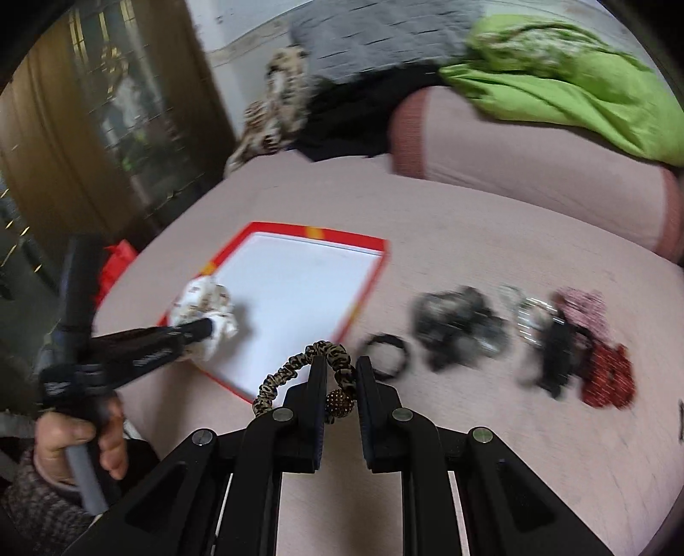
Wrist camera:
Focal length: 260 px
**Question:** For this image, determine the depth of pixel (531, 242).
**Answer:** 32cm.

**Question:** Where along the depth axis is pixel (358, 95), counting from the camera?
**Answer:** 54cm.

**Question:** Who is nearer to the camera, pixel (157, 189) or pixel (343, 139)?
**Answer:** Pixel (343, 139).

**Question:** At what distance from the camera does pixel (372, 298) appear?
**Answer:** 32cm.

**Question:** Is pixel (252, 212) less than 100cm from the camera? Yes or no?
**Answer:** Yes.

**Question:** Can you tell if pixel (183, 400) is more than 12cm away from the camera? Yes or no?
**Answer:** Yes.

